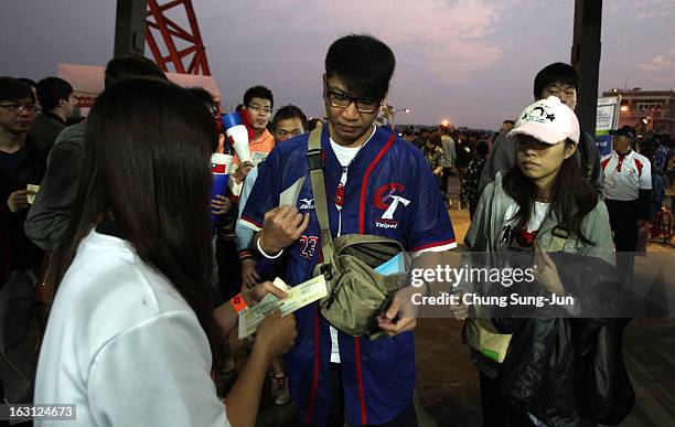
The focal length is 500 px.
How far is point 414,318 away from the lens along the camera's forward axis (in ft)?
6.87

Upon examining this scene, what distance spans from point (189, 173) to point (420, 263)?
1375 mm

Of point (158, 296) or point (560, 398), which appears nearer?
point (158, 296)

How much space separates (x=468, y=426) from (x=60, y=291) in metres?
3.16

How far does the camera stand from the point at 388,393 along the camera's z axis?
2156 millimetres

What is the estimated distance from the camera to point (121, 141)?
108 centimetres

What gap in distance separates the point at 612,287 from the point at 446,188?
13527 mm

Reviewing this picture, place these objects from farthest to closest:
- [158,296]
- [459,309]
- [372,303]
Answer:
[459,309] → [372,303] → [158,296]

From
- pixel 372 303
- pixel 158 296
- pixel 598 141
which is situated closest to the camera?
pixel 158 296

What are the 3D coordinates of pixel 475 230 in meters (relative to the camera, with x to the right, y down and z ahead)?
(0.76, 0.09, 2.75)

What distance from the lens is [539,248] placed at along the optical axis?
225 cm

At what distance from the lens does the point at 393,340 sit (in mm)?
2184

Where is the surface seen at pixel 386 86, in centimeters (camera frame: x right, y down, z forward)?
(21, -55, 216)

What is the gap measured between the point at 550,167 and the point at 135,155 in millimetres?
2034

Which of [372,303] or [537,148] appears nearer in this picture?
[372,303]

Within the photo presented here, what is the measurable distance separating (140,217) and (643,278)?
301 inches

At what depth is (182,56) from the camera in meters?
34.7

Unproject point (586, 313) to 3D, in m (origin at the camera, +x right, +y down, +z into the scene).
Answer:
(1.07, 0.43, 2.15)

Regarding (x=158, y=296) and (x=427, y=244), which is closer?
(x=158, y=296)

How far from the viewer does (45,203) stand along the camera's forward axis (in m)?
2.47

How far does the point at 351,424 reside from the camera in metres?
2.18

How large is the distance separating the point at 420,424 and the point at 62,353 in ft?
9.97

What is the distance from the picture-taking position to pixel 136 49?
4.67 m
